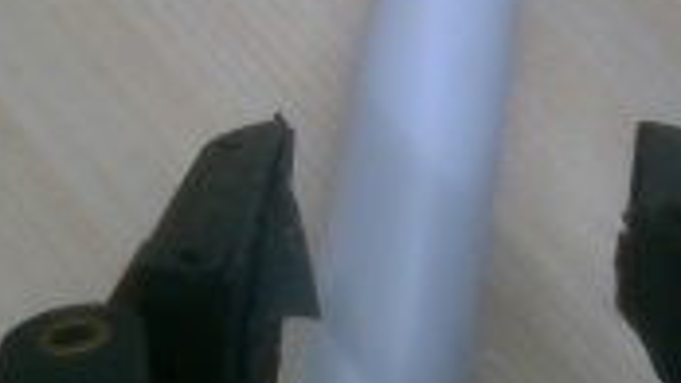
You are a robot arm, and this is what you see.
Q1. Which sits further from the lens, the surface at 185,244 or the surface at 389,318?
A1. The surface at 389,318

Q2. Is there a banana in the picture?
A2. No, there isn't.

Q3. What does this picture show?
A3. Two dark gripper fingers are open on either side of a smooth, pale silvery-blue cylindrical object on a light wood-grain surface.

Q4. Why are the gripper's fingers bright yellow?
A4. They aren't yellow; they're black.

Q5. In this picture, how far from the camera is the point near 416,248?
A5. Around 12.9 cm

